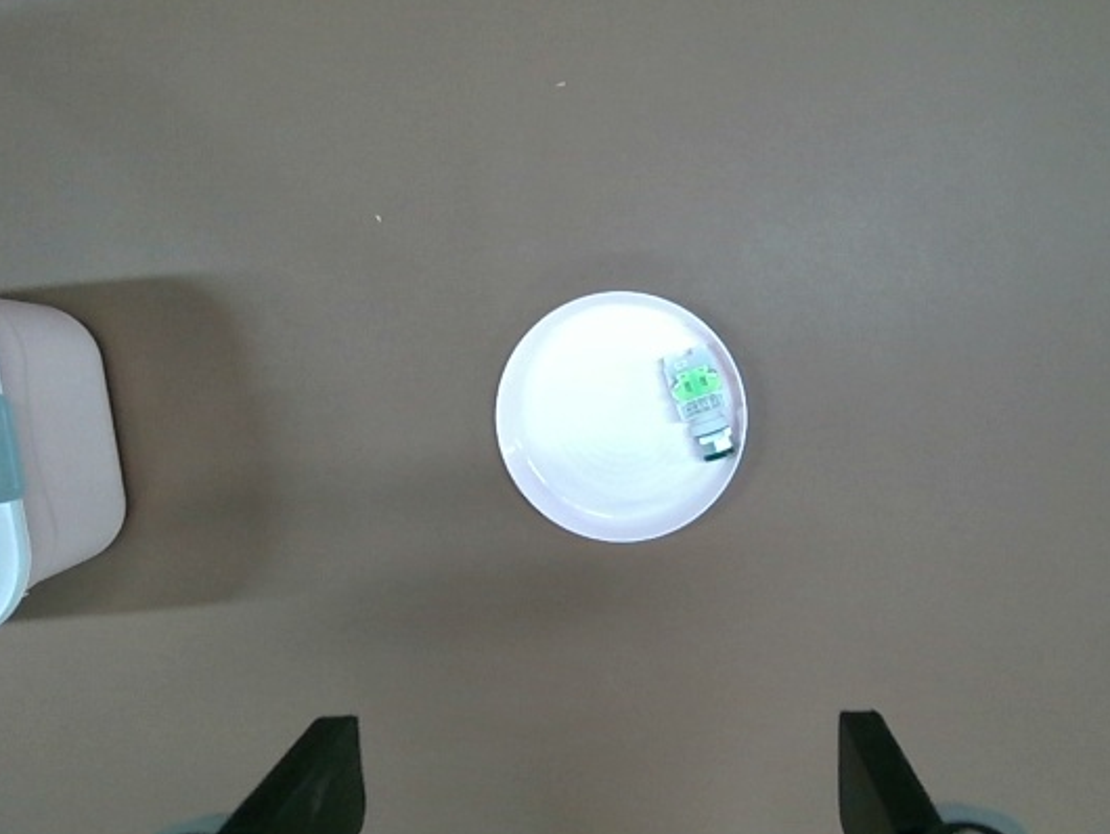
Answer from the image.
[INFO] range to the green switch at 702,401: 58.1 cm
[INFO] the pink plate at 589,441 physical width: 18.5 cm
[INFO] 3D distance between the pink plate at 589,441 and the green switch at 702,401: 9.2 cm
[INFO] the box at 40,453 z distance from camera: 52.5 cm
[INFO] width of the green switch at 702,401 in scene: 4.0 cm
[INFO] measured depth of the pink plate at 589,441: 60.9 cm
